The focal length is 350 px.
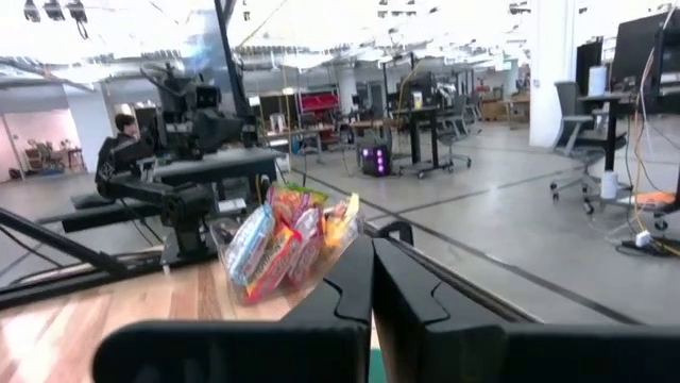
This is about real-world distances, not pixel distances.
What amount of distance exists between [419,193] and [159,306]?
3.918 metres

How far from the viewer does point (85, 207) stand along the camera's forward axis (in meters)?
1.057

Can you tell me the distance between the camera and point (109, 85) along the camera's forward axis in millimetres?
4858

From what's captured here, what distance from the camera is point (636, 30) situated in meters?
2.562

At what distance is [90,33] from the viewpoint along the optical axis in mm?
4613

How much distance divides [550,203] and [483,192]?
757 mm

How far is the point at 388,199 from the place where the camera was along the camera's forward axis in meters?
4.088

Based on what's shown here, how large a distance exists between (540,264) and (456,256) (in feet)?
1.799

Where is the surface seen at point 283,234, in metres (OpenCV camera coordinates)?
(-0.093, 0.068, 0.566)

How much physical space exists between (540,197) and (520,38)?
142.53 inches

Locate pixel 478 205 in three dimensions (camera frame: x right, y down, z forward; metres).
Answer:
(1.462, 0.133, 3.631)

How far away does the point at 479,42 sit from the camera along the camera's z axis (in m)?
5.815

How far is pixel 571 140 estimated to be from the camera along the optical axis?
3389 millimetres

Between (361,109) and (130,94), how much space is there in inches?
134.50

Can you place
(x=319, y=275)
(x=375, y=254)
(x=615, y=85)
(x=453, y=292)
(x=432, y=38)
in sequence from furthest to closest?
1. (x=432, y=38)
2. (x=615, y=85)
3. (x=319, y=275)
4. (x=375, y=254)
5. (x=453, y=292)

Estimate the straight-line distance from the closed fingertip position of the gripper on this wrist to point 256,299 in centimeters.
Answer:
48.1

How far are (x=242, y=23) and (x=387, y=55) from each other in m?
2.326

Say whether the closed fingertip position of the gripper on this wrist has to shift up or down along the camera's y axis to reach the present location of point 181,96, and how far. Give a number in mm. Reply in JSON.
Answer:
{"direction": "up", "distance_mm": 192}

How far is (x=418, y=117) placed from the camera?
489.1 centimetres

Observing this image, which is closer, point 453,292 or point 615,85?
point 453,292

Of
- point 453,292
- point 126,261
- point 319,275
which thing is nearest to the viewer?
point 453,292

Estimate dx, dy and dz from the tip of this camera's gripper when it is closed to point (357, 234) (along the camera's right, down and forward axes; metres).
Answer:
(0.021, 0.054, 0.502)

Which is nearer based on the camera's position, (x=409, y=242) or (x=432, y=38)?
(x=409, y=242)

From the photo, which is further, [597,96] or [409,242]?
[597,96]

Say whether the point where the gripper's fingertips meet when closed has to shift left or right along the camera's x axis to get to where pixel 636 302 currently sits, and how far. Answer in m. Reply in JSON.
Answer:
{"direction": "right", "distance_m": 1.583}

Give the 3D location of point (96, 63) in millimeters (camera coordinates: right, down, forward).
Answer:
(-3371, -1795, 4732)

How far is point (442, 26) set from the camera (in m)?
5.676
